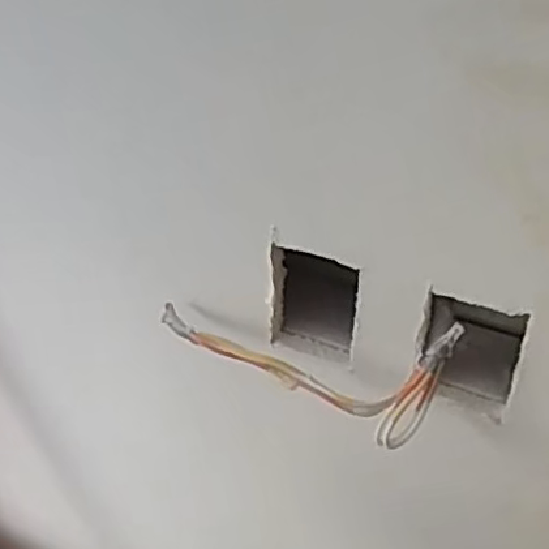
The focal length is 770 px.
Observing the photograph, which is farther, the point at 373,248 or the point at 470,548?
the point at 470,548

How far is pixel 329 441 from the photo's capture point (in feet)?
1.78

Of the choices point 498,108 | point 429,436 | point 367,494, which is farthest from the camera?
point 367,494

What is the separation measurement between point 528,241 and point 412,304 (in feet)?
0.25

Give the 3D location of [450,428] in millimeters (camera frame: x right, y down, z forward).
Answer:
(111, 96, 477)

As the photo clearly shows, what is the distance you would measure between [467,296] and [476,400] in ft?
0.26

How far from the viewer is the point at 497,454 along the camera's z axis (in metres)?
0.48

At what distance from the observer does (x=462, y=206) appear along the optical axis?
408mm

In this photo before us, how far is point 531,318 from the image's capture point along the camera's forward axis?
1.364ft

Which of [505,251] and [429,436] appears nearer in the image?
[505,251]

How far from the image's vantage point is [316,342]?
509mm

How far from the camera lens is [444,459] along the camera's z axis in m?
0.50

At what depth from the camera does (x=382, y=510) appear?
21.63 inches

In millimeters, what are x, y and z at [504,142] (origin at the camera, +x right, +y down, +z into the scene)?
(112, -63, 382)

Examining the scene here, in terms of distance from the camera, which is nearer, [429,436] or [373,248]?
[373,248]

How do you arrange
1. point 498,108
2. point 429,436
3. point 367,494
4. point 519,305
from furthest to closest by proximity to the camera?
point 367,494 → point 429,436 → point 519,305 → point 498,108

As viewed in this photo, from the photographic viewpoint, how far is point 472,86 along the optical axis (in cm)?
37.2

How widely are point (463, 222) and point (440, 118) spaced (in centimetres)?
5.7

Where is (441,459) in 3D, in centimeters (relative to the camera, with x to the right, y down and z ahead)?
(11.0, 12.2, 50.0)

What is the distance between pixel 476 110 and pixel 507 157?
0.03 metres

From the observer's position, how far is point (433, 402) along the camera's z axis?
18.55 inches

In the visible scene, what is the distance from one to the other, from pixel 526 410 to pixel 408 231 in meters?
0.13

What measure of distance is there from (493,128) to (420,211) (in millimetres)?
61
